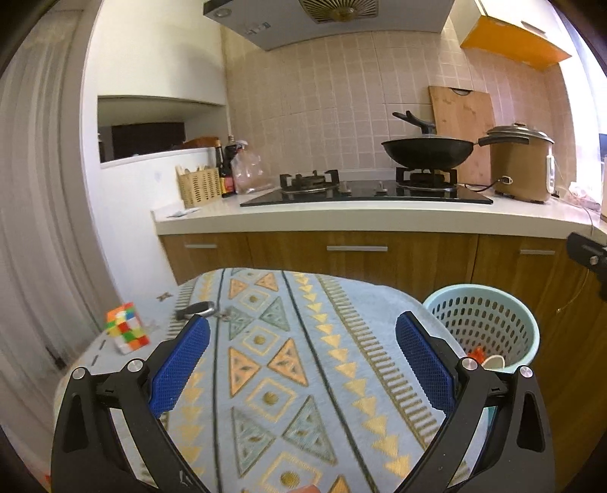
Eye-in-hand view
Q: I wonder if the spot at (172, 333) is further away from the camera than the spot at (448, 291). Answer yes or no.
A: no
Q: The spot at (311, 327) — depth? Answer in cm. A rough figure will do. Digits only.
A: 32
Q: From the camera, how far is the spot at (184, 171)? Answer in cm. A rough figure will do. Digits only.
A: 82
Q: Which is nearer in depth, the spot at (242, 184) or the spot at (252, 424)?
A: spot at (252, 424)
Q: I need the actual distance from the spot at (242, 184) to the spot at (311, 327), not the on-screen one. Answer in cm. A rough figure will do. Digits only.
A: 87
